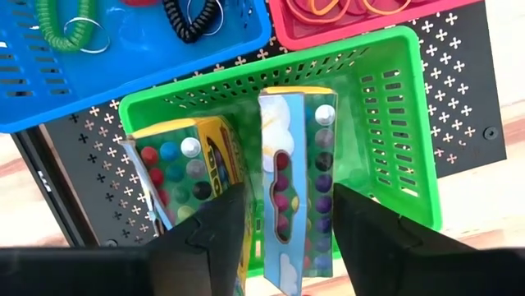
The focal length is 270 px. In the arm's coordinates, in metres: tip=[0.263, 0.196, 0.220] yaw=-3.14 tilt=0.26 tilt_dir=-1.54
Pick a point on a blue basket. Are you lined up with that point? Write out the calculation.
Blue basket: at (49, 90)
Going straight down, the gripper lands at: (289, 196)
Offset right in the image ≈ -0.149 m
Offset up in the image ≈ 0.052 m
Image right, in the arm's axes = (cos(yaw), sin(yaw)) = (cos(-3.14), sin(-3.14)) = (-1.000, -0.002)
Image up, in the arm's axes = (-sin(yaw), cos(yaw)) = (0.002, -1.000)
Move = offset right · image right + offset up · image up = -0.149 · (-1.000, -0.002) + 0.052 · (0.002, -1.000) = (0.149, -0.052) m
Target = tip + move = (0.263, 0.196) + (0.149, -0.052) = (0.412, 0.144) m
Distance to move = √(0.149² + (-0.052)²) = 0.158 m
Lined up (within 0.02 m)? 0.158 ≥ 0.02, so no
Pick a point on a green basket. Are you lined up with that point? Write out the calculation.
Green basket: at (394, 123)
Going straight down, the gripper lands at: (289, 196)
Offset right in the image ≈ 0.062 m
Offset up in the image ≈ 0.031 m
Image right, in the arm's axes = (cos(yaw), sin(yaw)) = (cos(-3.14), sin(-3.14)) = (-1.000, -0.002)
Image up, in the arm's axes = (-sin(yaw), cos(yaw)) = (0.002, -1.000)
Move = offset right · image right + offset up · image up = 0.062 · (-1.000, -0.002) + 0.031 · (0.002, -1.000) = (-0.062, -0.031) m
Target = tip + move = (0.263, 0.196) + (-0.062, -0.031) = (0.201, 0.165) m
Distance to move = √((-0.062)² + (-0.031)²) = 0.069 m
Lined up (within 0.02 m)? 0.069 ≥ 0.02, so no
